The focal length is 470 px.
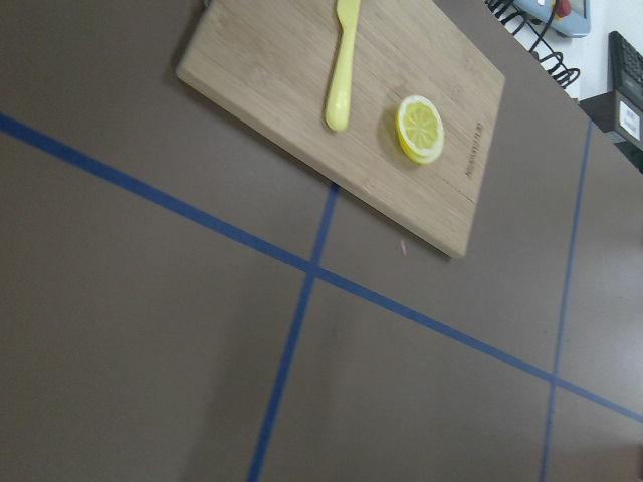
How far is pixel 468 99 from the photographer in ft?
1.703

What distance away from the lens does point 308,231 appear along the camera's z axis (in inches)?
15.96

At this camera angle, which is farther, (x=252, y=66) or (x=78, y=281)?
(x=252, y=66)

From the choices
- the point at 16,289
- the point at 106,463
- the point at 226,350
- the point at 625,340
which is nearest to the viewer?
the point at 16,289

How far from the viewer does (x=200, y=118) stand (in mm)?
356

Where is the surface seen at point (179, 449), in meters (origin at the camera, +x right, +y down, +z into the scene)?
(-0.101, 0.146, 0.331)

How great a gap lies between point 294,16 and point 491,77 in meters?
0.270

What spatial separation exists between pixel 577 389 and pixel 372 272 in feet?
1.285

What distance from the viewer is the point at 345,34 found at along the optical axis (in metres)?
0.416

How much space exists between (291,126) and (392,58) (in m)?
0.143

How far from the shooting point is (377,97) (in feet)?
1.441

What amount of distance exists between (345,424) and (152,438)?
6.57 inches

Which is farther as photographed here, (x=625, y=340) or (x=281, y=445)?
(x=625, y=340)

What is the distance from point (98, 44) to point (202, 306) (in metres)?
0.196

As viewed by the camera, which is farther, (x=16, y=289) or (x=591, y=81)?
(x=591, y=81)

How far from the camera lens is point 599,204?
705mm

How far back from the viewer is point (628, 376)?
2.358 feet

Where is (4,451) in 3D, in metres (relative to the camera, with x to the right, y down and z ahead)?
(-0.187, 0.123, 0.273)

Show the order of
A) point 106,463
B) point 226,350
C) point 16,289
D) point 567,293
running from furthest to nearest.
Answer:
point 567,293 > point 226,350 > point 106,463 > point 16,289

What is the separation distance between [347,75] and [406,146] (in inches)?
3.27

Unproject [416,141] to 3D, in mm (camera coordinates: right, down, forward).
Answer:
(89, -96, 438)

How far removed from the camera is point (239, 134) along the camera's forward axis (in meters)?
0.374

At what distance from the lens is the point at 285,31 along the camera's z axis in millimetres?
387
